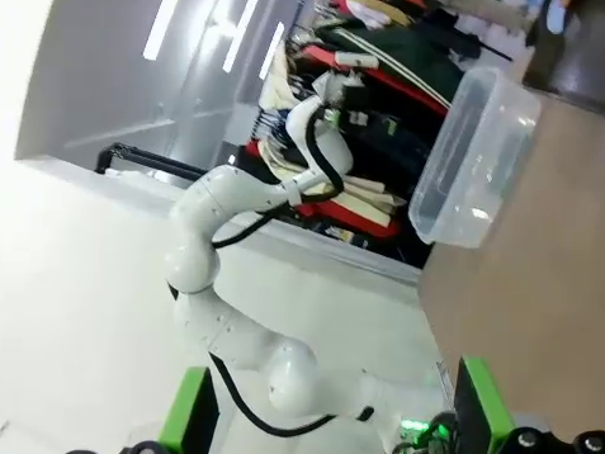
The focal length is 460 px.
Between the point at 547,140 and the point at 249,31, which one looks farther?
the point at 249,31

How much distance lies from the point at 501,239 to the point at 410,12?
2.948m

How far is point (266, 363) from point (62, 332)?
182.9 centimetres

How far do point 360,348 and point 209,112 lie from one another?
416.4cm

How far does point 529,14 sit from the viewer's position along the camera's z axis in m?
2.939

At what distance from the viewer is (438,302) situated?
0.876 m

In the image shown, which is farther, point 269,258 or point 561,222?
point 269,258

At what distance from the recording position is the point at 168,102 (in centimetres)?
397.7

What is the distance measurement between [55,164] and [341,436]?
2059mm

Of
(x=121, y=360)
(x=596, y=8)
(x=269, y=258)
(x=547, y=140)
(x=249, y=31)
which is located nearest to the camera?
(x=596, y=8)

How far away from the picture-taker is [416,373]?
2.122 m

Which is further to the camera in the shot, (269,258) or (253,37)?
(253,37)

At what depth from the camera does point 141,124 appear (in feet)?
11.701

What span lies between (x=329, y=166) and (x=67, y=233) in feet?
5.616

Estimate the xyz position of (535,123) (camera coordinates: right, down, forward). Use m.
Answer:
(0.392, -0.178, 0.693)

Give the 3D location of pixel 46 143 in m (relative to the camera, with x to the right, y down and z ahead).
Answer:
(-1.404, -0.460, 2.210)

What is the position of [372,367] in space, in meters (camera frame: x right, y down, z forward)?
(0.333, 0.676, 2.120)

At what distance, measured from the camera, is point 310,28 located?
191.0 cm

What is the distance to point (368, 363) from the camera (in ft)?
6.940

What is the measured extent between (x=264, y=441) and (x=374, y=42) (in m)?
2.034

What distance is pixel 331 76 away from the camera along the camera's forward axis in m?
0.861

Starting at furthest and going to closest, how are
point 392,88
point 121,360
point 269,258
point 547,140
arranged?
1. point 121,360
2. point 269,258
3. point 392,88
4. point 547,140

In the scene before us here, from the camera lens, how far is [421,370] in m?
2.119
